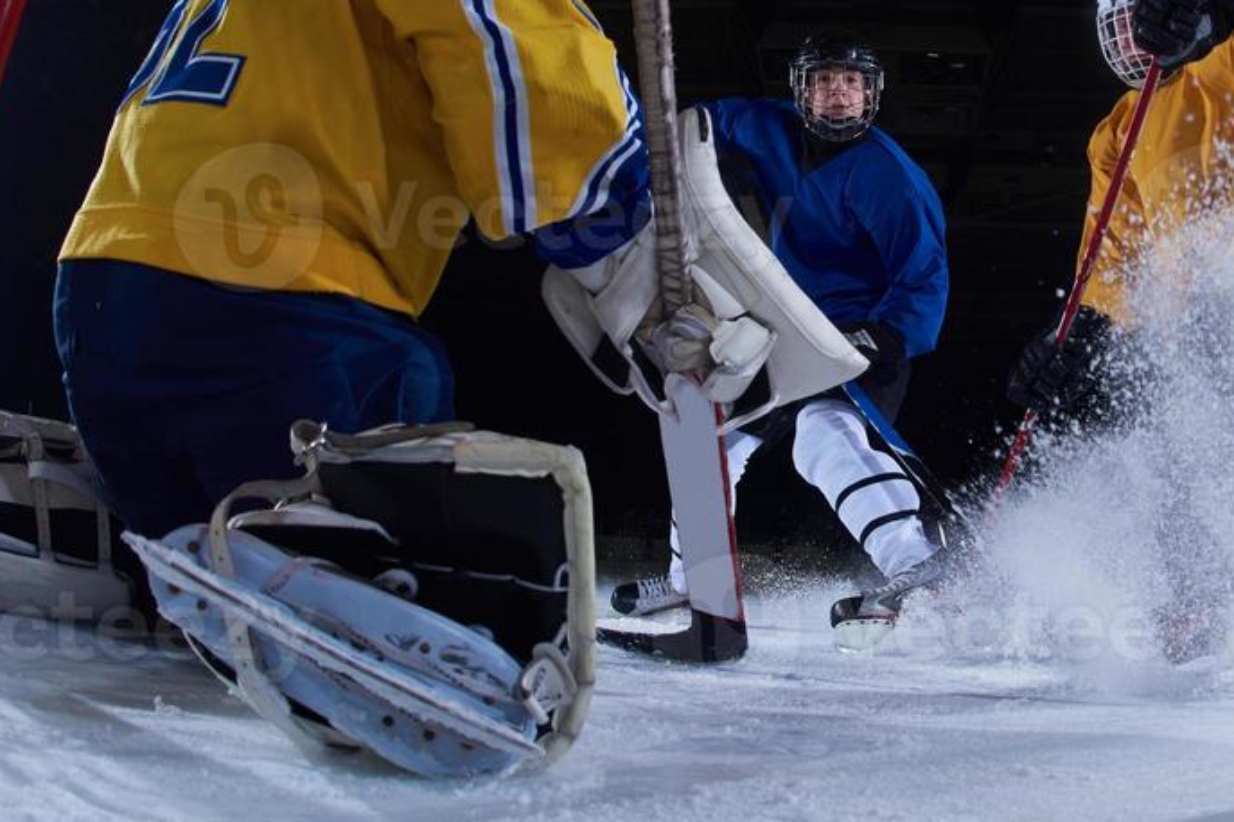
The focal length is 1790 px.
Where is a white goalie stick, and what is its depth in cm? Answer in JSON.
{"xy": [672, 255], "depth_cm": 236.9}
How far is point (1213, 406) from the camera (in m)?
4.046
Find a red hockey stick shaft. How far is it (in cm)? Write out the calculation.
Pixel: (1084, 266)
Edge pixels: (990, 503), (1159, 65)
Size in pixels = √((1159 - 990)² + (503 - 65)²) = 469 px
Actual size ≈ 113.1 cm
Depth = focal length · actual size / size in pixels = 1790 · 113.1 / 469 = 431.7 cm
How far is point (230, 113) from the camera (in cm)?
193.2
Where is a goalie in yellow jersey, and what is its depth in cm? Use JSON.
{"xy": [329, 279], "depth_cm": 193.2}
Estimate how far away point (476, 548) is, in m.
1.823
